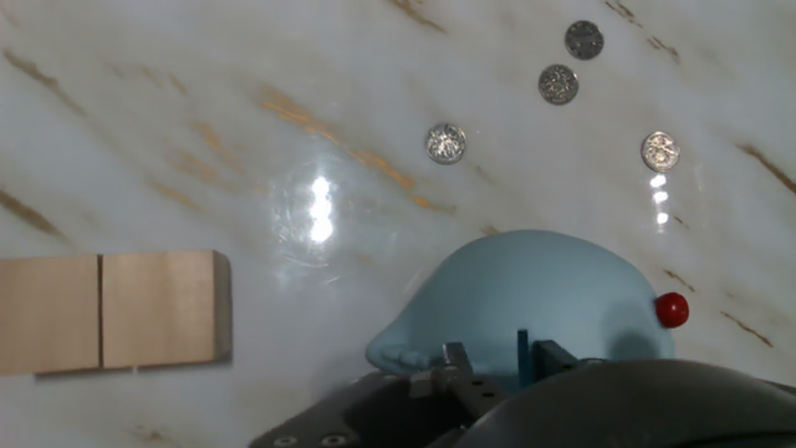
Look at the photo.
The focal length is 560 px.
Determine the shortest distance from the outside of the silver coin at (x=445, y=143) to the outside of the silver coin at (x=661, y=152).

around 11 centimetres

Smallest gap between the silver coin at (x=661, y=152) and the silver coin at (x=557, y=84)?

around 5 centimetres

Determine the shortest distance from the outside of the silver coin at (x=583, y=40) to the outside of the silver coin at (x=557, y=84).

around 1 centimetre

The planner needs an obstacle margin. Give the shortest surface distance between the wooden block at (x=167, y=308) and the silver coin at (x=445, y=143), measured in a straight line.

around 13 centimetres

